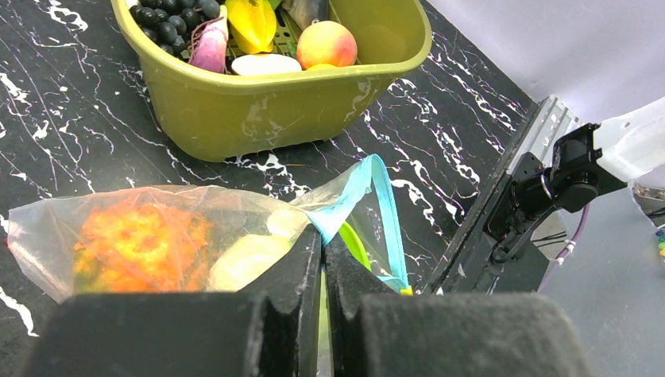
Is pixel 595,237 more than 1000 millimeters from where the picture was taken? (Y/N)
N
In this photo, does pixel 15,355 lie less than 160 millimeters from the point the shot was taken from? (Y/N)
N
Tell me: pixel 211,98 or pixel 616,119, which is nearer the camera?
pixel 211,98
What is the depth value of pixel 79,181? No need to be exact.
~326 millimeters
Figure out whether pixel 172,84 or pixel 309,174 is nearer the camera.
pixel 172,84
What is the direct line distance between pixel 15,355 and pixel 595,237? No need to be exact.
~766 millimeters
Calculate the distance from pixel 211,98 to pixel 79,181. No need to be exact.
~181 millimeters
